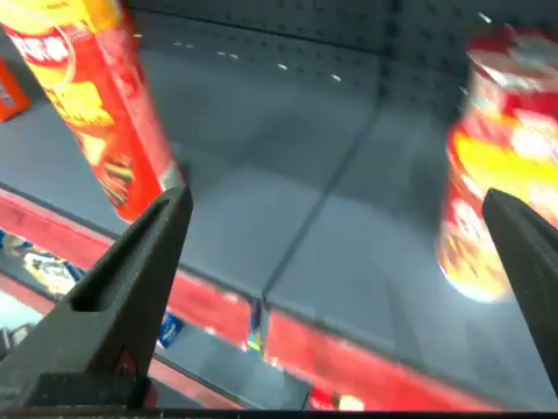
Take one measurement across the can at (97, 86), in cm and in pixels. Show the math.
True span ≈ 6.6 cm
Edge pixels: (57, 112), (138, 61)
Span in the image = √((138 − 57)² + (112 − 61)²) = 96 px
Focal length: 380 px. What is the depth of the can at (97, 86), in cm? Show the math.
Distance = focal length × true span / span in the image = 380 × 6.6 / 96 = 26.1 cm
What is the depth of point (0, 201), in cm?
38.0
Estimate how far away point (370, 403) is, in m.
0.271
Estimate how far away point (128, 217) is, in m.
0.341
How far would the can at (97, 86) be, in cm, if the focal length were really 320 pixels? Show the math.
Distance = focal length × true span / span in the image = 320 × 6.6 / 96 = 22.0 cm
